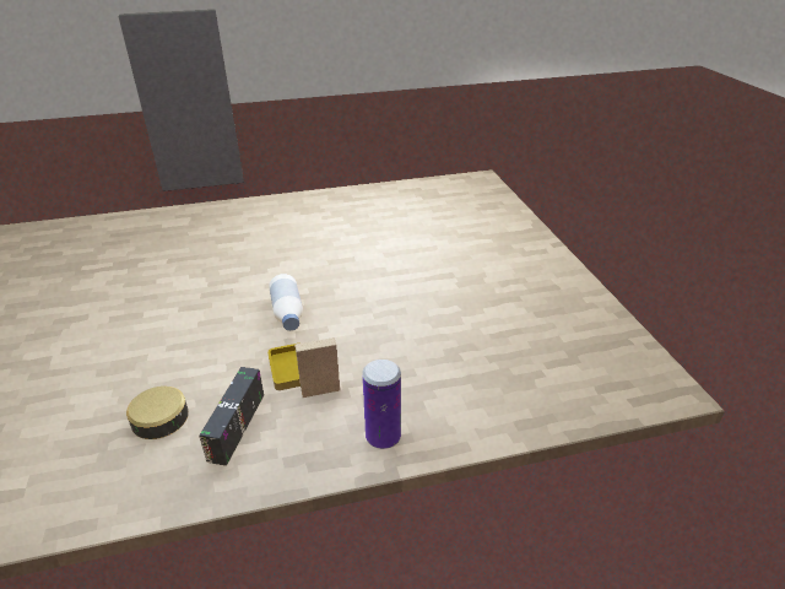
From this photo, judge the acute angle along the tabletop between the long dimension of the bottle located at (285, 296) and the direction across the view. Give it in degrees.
75 deg
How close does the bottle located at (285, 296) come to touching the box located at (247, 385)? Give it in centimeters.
14.7 centimetres
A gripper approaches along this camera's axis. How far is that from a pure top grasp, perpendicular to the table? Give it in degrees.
55 deg
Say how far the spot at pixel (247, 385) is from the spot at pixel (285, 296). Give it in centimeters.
24.0 centimetres
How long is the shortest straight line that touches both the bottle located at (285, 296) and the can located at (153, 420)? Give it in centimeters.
21.5 centimetres
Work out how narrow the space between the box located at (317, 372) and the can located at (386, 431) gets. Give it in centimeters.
9.4 centimetres
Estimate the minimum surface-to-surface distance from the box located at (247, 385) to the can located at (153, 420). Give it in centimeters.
6.5 centimetres
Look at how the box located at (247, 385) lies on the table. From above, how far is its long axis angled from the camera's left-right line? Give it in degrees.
79 deg
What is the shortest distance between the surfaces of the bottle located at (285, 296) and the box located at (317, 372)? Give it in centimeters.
14.4 centimetres
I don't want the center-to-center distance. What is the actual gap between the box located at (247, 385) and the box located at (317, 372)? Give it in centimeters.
5.9 centimetres
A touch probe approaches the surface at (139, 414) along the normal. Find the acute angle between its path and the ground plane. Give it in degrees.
89 deg
